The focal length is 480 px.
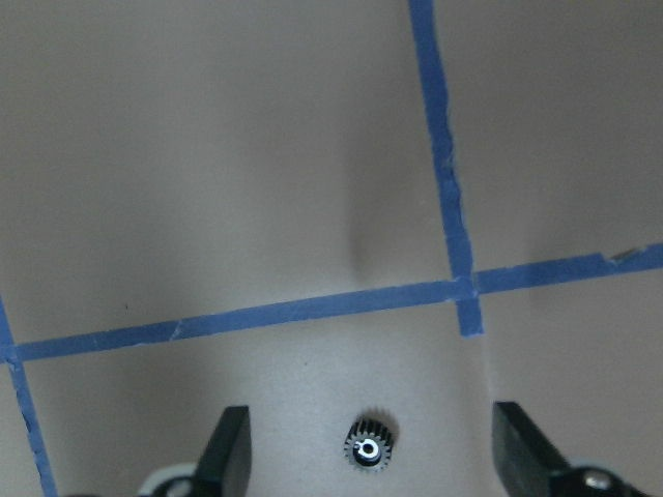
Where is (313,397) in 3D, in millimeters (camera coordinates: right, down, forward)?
(-9, 70, 228)

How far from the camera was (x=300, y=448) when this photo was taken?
0.233 metres

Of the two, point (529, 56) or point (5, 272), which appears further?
point (5, 272)

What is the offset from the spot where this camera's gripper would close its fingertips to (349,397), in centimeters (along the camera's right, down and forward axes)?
(-0.4, 1.1, 6.4)

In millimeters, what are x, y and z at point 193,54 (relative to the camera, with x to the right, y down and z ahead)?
(-63, -88, 216)

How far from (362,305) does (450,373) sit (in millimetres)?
49

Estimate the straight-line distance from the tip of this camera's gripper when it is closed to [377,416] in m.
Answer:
0.066

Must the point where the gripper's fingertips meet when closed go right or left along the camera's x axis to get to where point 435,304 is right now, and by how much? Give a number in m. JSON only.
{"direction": "right", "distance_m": 0.033}

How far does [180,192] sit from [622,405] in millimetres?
216

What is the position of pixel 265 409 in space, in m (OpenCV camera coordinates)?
(-0.033, 0.078, 0.234)

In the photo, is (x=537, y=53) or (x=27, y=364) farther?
(x=27, y=364)

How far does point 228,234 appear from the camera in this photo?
225 mm

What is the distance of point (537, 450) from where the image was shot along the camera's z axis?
0.119 m

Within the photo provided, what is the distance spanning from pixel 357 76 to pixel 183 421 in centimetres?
18.7

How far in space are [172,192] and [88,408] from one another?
0.416ft

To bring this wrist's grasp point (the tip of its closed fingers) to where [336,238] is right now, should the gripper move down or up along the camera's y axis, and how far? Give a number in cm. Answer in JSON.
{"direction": "up", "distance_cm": 6.3}

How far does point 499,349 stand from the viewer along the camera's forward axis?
0.682 feet

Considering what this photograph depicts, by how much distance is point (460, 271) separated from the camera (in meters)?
0.206

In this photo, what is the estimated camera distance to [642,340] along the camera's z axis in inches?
7.71

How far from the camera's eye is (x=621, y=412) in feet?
0.662

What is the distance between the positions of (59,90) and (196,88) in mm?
72

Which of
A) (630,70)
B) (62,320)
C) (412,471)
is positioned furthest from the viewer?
(62,320)

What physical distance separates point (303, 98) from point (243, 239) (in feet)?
0.226

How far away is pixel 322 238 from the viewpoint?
216 mm

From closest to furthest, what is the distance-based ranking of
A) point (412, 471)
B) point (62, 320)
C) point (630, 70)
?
1. point (630, 70)
2. point (412, 471)
3. point (62, 320)

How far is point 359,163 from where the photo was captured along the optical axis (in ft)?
0.683

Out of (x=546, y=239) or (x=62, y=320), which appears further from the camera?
(x=62, y=320)
